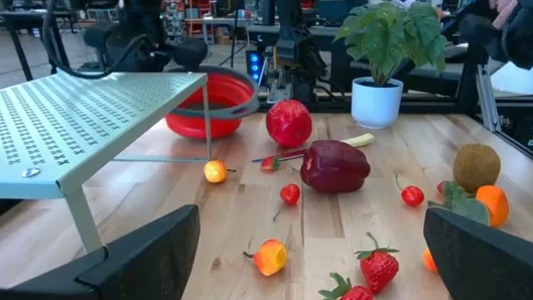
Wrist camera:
Were the kiwi exchanged with an item placed at the very middle of the picture, in which direction, left or right, would the kiwi be carried? left
To widen the gap between the fruit at (288, 121) and the kiwi by nudging only the kiwi, which side of the kiwi do you touch, left or right, in the camera's view? left
